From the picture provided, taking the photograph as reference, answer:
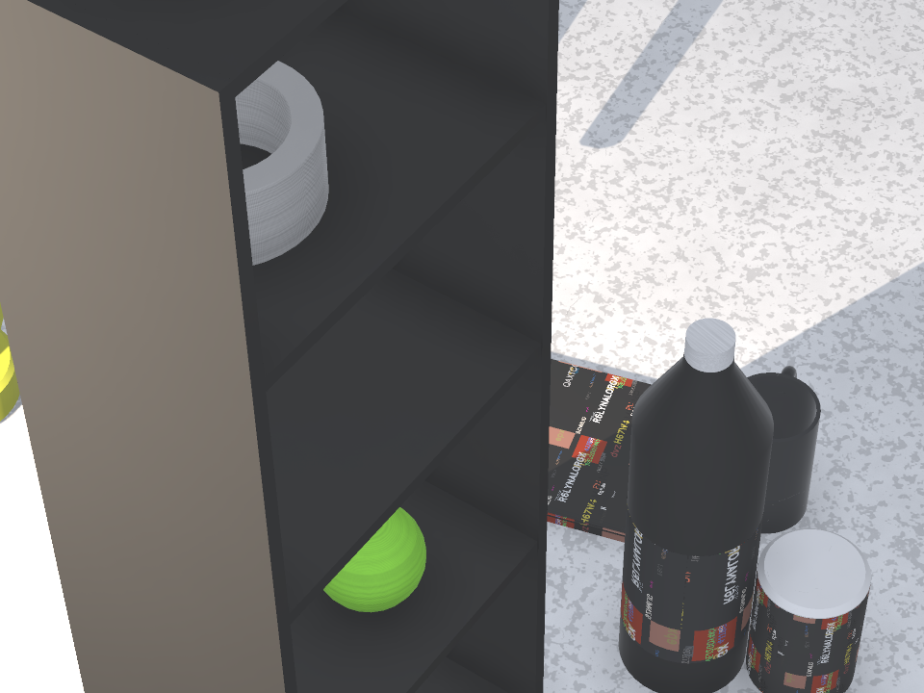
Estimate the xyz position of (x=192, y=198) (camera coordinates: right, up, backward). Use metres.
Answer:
(-0.115, 0.063, -1.033)

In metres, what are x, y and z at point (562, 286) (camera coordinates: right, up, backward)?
(0.079, 0.048, -1.914)

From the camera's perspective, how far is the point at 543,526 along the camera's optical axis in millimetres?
1494

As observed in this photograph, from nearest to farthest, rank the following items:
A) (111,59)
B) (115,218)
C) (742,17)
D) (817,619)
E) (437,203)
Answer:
1. (111,59)
2. (115,218)
3. (437,203)
4. (817,619)
5. (742,17)

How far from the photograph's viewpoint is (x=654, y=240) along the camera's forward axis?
1.95 metres

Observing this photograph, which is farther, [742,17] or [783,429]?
[742,17]

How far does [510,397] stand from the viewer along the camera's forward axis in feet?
4.66

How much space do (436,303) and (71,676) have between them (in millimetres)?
448

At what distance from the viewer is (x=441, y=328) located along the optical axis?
1.38m

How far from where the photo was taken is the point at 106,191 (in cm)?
107.1

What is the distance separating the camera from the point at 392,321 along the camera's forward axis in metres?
1.38

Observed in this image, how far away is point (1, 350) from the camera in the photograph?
1.82 metres

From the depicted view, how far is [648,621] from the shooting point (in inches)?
62.92

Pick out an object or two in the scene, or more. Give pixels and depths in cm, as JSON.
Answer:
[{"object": "can", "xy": [808, 613], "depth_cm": 155.8}]

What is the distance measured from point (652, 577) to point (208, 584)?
0.40 m

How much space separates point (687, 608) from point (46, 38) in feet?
2.31

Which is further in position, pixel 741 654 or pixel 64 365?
pixel 741 654

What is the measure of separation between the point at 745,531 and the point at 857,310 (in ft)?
1.35
